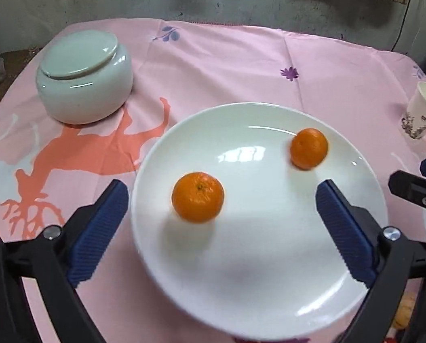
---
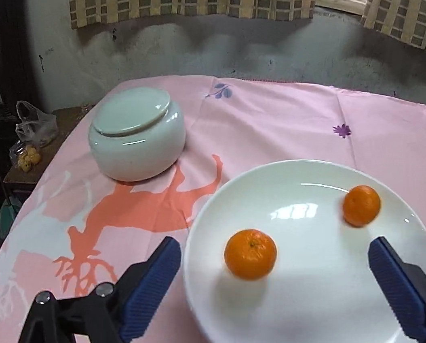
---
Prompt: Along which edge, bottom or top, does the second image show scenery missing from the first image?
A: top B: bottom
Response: A

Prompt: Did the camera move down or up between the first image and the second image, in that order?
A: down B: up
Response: B

